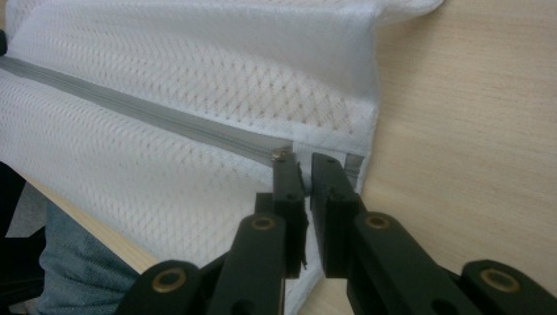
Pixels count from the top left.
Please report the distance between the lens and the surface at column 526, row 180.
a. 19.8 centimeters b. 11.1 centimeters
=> b
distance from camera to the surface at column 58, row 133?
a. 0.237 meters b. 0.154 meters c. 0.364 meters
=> a
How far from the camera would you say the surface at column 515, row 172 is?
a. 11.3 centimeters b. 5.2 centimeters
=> a
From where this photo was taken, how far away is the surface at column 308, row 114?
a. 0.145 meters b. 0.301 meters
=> a
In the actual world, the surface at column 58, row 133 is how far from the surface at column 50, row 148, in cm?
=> 1.9 centimeters
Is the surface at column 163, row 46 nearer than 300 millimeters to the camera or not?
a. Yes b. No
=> a
